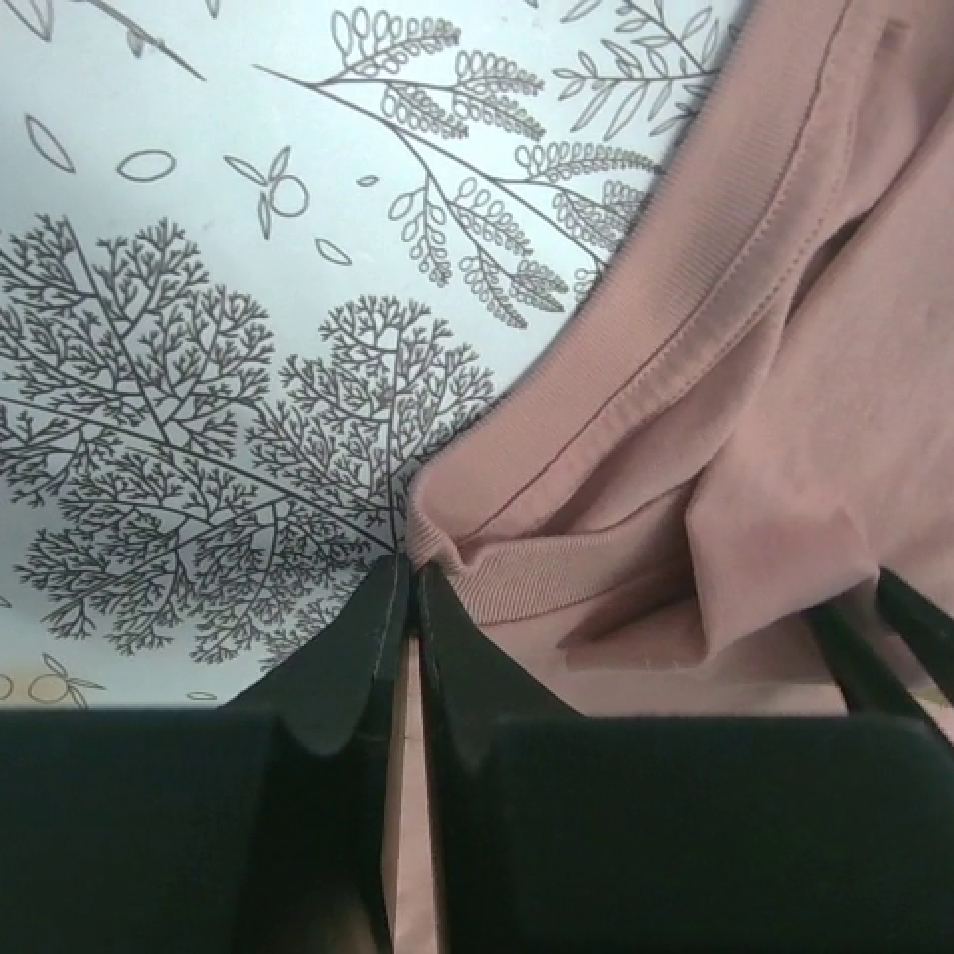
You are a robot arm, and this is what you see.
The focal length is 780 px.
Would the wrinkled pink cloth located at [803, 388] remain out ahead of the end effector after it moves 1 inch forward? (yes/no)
Yes.
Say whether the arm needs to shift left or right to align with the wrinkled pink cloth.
right
